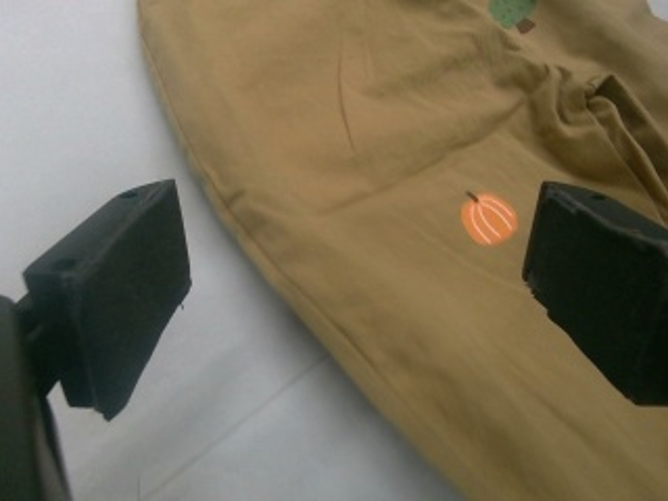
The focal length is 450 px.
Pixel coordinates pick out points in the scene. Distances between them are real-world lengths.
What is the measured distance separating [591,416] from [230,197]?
0.15 metres

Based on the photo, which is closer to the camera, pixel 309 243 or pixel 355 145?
pixel 309 243

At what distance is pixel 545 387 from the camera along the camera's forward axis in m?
0.16

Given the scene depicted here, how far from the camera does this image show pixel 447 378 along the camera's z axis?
157 mm

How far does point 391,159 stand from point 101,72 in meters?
0.13

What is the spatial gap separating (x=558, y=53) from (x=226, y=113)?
189mm

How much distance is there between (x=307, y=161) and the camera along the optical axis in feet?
0.61

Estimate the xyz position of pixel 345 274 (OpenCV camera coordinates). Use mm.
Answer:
(4, 9, 167)

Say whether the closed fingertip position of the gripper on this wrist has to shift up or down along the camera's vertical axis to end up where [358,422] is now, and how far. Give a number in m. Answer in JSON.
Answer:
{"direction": "down", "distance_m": 0.060}

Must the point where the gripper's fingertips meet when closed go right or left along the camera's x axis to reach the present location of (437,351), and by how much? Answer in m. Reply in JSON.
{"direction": "right", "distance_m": 0.034}

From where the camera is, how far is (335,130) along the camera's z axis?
19.7 centimetres

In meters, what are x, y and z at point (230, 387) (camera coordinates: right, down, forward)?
(-0.033, 0.044, 0.144)

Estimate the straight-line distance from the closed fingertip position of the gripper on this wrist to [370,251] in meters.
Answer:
0.07

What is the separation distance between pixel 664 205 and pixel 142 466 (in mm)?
226

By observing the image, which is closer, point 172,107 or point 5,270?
point 5,270

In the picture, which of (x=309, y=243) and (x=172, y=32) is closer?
(x=309, y=243)

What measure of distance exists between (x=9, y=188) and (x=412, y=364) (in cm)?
15.7

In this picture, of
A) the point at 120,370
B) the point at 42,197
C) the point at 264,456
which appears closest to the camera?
the point at 120,370

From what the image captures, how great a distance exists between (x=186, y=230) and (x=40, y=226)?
0.05 meters

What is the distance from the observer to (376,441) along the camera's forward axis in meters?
0.14

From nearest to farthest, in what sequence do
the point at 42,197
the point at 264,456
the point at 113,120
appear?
1. the point at 264,456
2. the point at 42,197
3. the point at 113,120

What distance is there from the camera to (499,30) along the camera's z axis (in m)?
0.22

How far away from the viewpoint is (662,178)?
20.3 centimetres

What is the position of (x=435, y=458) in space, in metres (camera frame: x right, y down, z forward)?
(0.032, 0.065, 0.143)

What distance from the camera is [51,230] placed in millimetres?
156

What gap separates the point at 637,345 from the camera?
2.98 inches

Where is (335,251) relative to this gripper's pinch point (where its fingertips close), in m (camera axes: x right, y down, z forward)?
(-0.002, 0.005, 0.064)
